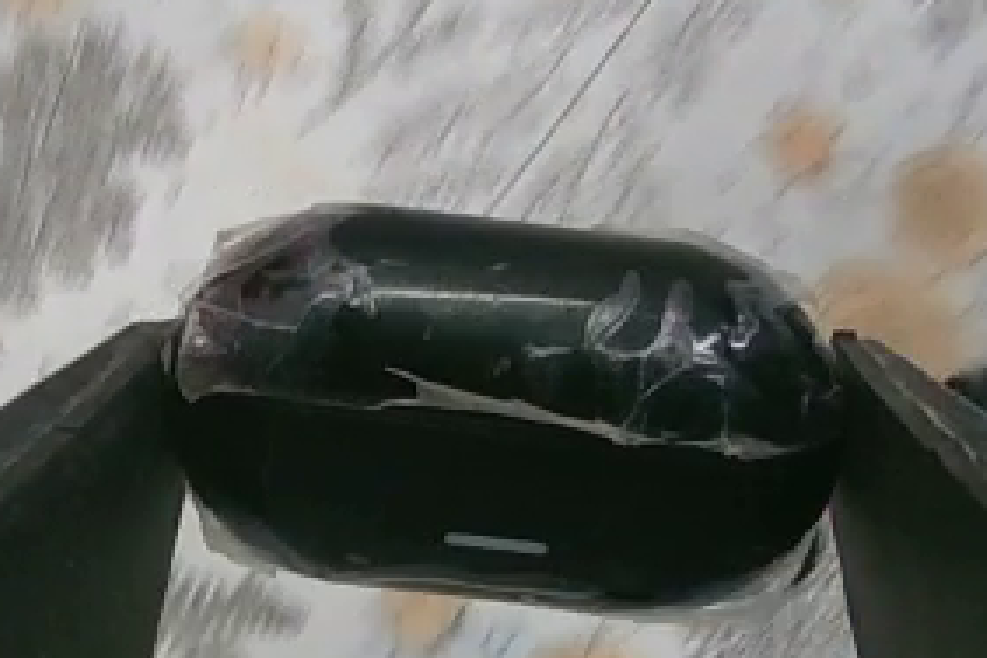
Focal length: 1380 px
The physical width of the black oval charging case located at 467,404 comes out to 0.03 metres.
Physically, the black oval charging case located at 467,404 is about 0.06 metres in length.
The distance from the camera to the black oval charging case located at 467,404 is 0.12 metres.
